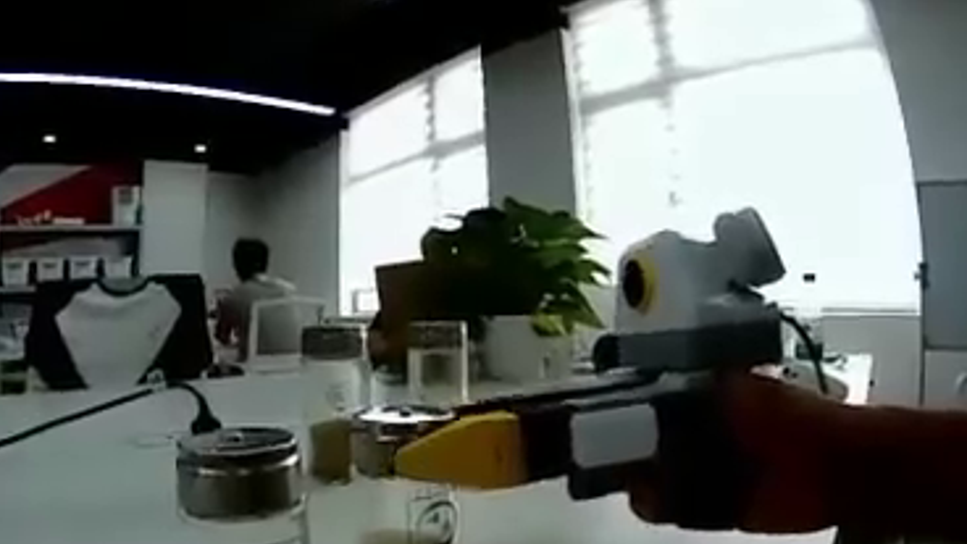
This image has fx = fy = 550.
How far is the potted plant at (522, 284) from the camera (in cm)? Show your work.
Actual span ≈ 32.2 cm
Opposite edges: (464, 216), (567, 336)
Apparent span = √((567 − 464)² + (336 − 216)²) = 158 px
Distance from the camera = focal length × actual span ÷ apparent span = 550 × 32.2 ÷ 158 = 112.1 cm
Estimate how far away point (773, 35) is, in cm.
181.4
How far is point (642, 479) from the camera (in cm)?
20.9
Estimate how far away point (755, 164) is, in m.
2.011
